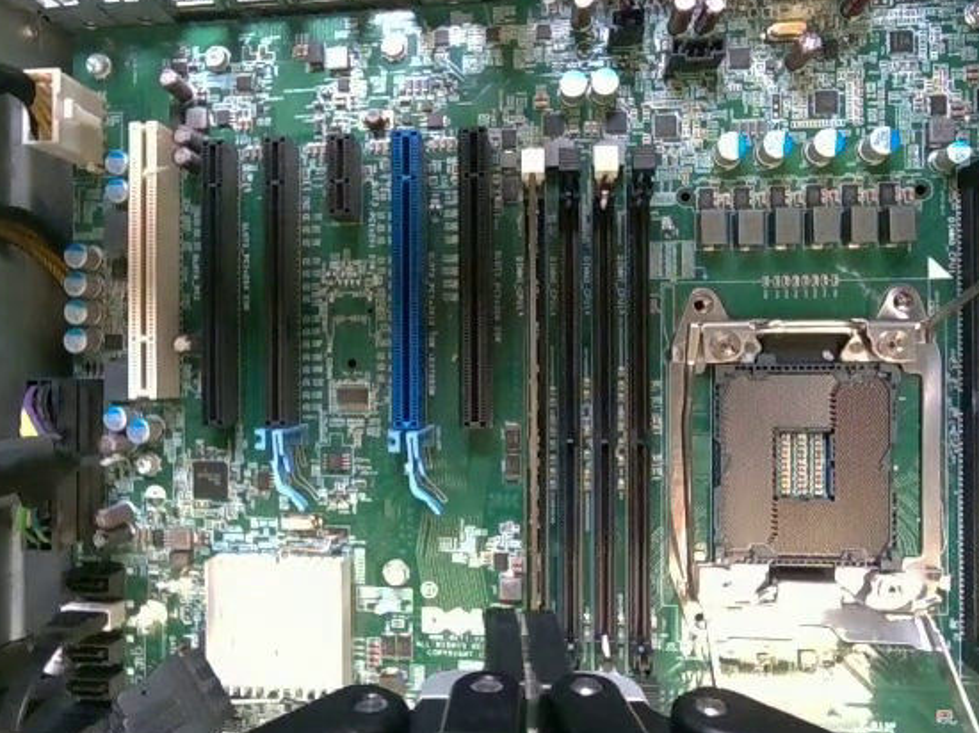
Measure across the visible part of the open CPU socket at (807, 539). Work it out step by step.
Real size ≈ 10.1 cm
Edges: (804, 320), (809, 664)
Size in the image = sqrt((809 - 804)^2 + (664 - 320)^2) = 344 px
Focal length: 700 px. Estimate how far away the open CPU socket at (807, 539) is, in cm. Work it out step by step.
Distance from the camera = focal length * real size / size in the image = 700 * 10.1 / 344 = 20.6 cm
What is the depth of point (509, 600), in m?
0.216
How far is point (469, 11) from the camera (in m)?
0.218
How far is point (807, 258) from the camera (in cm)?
20.5
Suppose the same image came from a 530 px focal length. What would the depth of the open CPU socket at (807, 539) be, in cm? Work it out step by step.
Distance from the camera = focal length * real size / size in the image = 530 * 10.1 / 344 = 15.6 cm
